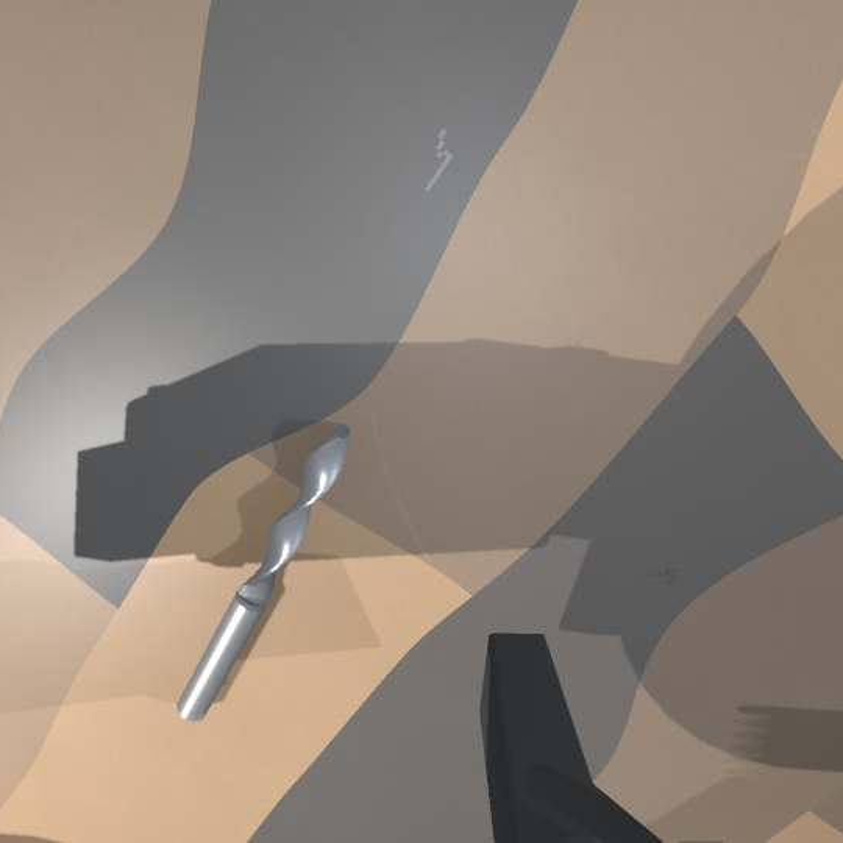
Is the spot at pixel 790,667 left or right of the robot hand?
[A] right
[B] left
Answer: A
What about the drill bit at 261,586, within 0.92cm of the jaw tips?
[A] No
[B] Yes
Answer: A
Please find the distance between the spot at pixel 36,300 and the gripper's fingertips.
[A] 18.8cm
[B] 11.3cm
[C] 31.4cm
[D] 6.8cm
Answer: D
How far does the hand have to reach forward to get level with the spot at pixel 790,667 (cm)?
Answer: 0.9cm
